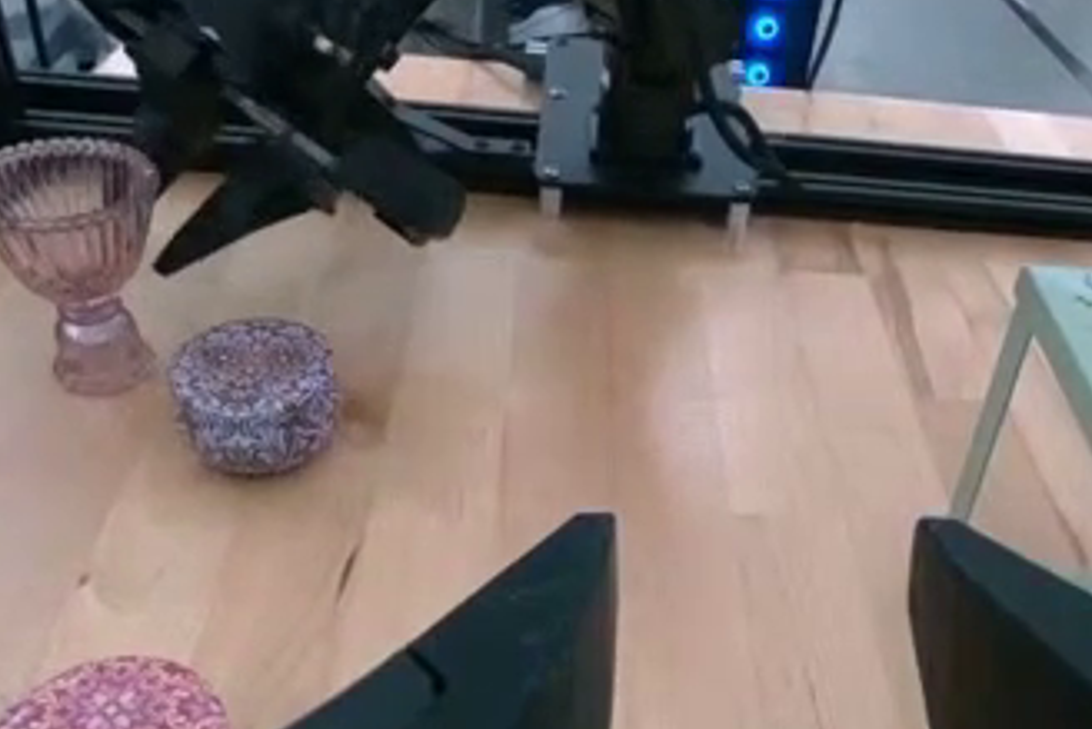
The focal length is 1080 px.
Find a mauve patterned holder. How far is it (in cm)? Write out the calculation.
Position in the image: (254, 384)
Opposite edges: (180, 414), (333, 380)
Span in pixels = √((333 − 180)² + (414 − 380)²) = 157 px
Actual span ≈ 5.6 cm
Depth = focal length × actual span ÷ span in pixels = 1080 × 5.6 ÷ 157 = 38.5 cm
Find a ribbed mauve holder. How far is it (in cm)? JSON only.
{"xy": [54, 198], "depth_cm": 41.6}
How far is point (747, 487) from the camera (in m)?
0.451
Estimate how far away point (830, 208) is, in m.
0.640
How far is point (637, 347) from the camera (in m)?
0.519
